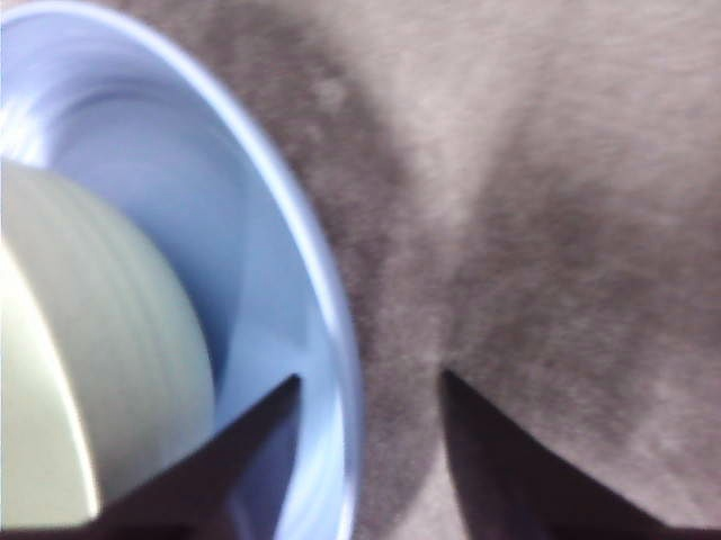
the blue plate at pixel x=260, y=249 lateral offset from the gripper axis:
left 2.8 cm
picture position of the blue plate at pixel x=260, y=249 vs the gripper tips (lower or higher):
higher
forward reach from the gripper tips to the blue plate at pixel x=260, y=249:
1.6 cm
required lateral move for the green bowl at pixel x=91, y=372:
left
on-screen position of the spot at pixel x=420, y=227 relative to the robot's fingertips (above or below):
above
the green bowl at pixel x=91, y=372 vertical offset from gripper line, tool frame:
up 2.2 cm
